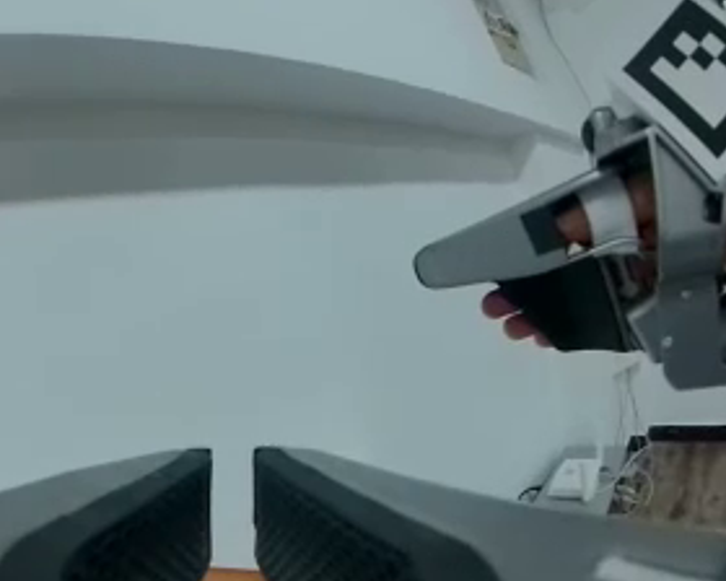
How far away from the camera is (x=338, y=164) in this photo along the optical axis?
2.580 ft

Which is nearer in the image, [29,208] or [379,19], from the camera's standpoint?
[29,208]

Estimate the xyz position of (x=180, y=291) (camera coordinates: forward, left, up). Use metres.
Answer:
(0.523, 0.262, -0.004)

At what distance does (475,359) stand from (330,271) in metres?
0.505

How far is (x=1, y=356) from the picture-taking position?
34.2 cm

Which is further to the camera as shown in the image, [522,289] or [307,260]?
[307,260]

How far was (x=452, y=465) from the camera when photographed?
36.41 inches

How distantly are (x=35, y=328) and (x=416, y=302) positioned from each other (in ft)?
2.404

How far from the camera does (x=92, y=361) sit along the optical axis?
425 mm

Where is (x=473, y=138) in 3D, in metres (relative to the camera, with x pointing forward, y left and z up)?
(1.220, -0.362, 0.468)

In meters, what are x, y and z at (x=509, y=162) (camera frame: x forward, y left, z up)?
(1.374, -0.529, 0.439)

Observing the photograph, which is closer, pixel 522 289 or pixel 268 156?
pixel 522 289

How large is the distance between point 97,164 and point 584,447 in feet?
5.477

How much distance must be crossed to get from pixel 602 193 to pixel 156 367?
20.69 inches

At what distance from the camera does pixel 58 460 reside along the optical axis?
0.379 metres

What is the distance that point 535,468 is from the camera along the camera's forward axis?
4.010 feet

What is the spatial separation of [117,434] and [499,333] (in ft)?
3.231

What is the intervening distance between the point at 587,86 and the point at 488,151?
3.519 feet

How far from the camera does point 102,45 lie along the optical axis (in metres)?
0.358

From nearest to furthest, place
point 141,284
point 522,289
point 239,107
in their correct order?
1. point 522,289
2. point 141,284
3. point 239,107

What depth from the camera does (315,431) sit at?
665mm

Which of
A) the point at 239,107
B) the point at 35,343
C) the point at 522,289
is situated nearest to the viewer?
the point at 522,289

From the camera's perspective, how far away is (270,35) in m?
0.532
